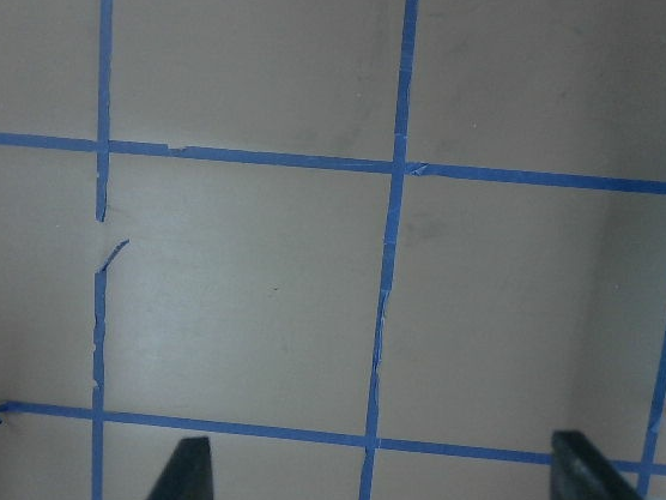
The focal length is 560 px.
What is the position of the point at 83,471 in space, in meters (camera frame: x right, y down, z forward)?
(-0.230, 0.204, 0.515)

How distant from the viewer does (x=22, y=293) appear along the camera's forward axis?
1.611ft

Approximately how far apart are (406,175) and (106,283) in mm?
274

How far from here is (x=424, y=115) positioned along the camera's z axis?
0.445 metres

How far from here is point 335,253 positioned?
46.8cm

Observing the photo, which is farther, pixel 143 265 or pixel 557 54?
pixel 143 265

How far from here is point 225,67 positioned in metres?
0.449

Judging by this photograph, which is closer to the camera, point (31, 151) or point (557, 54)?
point (557, 54)

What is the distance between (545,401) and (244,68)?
37.4 cm

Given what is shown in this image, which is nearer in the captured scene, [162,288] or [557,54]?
[557,54]

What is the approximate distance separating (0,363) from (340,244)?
326mm

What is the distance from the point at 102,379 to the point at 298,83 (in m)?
0.311

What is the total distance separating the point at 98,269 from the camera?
1.584ft

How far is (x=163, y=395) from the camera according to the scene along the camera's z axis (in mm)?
498

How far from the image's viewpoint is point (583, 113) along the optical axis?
1.433ft

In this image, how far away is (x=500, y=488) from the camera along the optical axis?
49.2 cm

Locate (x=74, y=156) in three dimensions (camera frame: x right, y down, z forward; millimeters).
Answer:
(-217, -79, 468)

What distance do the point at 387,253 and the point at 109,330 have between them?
252mm

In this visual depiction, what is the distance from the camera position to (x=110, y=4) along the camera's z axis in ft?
1.464

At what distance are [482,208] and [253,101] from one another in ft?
0.674

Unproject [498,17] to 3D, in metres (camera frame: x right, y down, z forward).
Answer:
(0.129, -0.180, 0.430)
